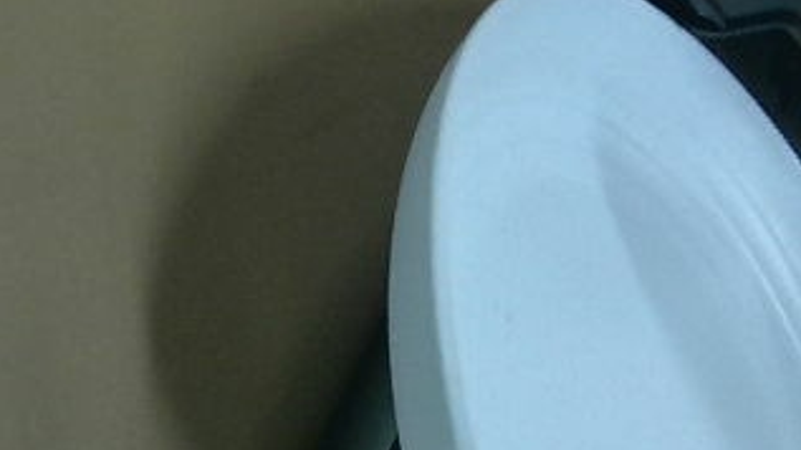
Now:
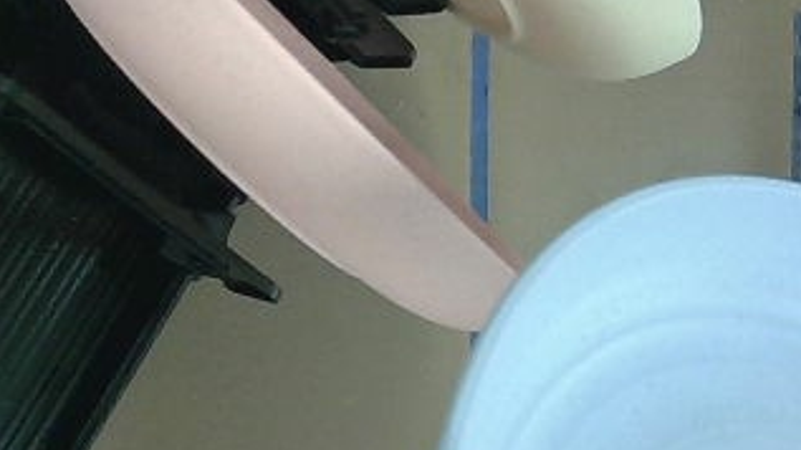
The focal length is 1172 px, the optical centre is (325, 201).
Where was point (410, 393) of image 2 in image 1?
out of view
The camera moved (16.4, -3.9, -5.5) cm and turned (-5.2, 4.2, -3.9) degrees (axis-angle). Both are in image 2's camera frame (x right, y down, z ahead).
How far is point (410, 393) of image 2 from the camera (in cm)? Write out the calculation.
In image 1: out of view, so can't triangulate
Depth ≈ 47.8 cm
